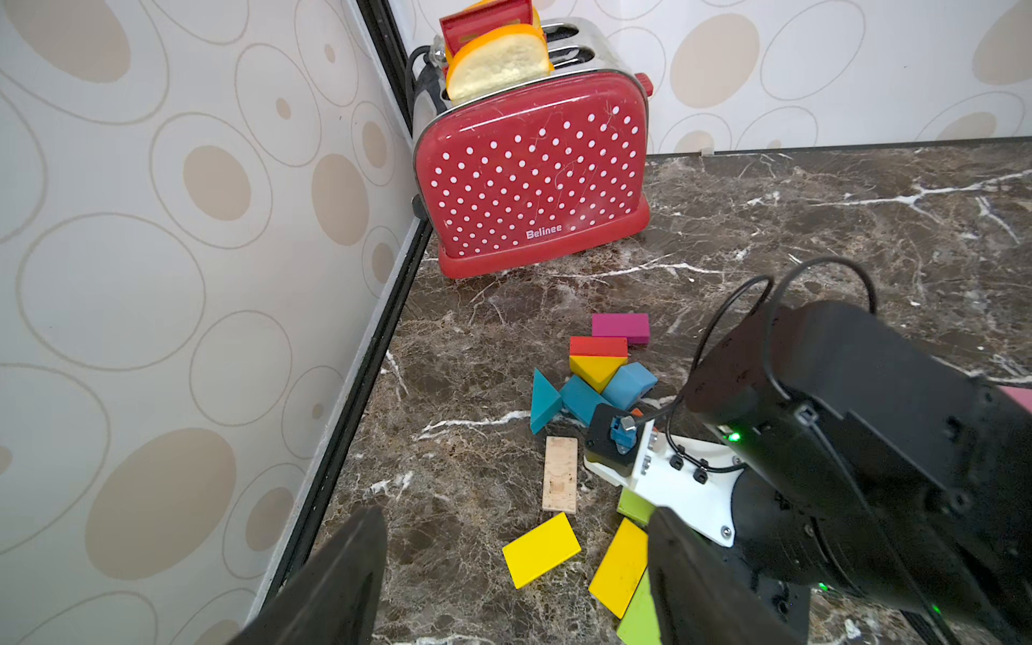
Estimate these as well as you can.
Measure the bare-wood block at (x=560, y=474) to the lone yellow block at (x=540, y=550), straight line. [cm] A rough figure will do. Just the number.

6

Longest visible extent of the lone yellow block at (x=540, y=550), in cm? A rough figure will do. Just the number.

6

